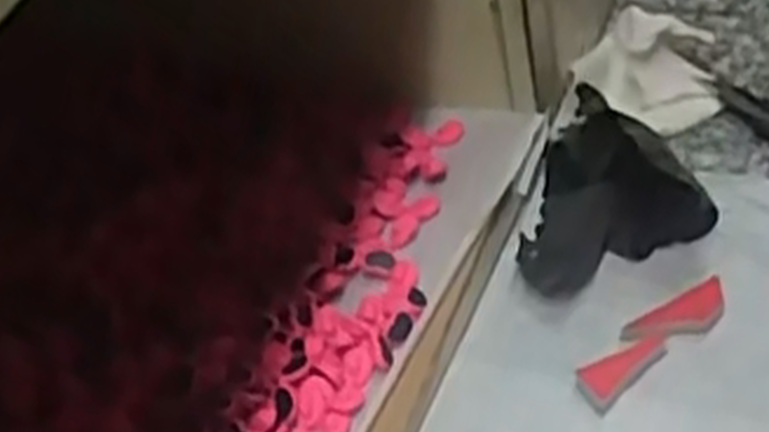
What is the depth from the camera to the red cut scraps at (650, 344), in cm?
42.7
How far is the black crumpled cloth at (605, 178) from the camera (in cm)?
44.7
